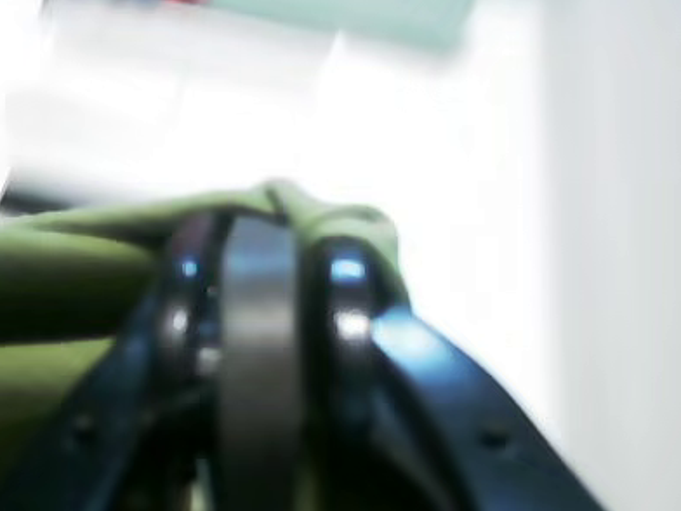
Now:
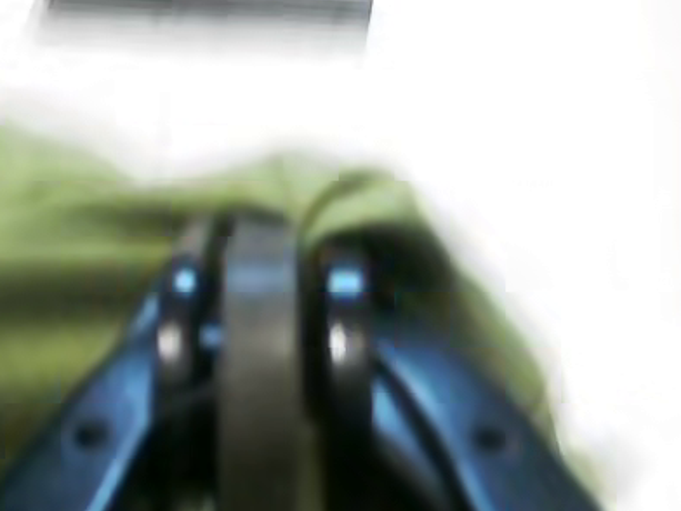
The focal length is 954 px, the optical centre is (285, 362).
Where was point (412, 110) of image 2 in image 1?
hidden
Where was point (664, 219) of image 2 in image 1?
hidden
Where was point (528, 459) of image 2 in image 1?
on the gripper
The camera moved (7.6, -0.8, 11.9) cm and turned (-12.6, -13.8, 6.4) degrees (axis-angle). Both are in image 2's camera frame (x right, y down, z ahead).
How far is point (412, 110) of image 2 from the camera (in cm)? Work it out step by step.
In image 1: hidden, so can't triangulate
Depth by eye: about 49.5 cm
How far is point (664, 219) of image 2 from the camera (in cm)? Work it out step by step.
In image 1: hidden, so can't triangulate
Depth by eye: about 45.7 cm
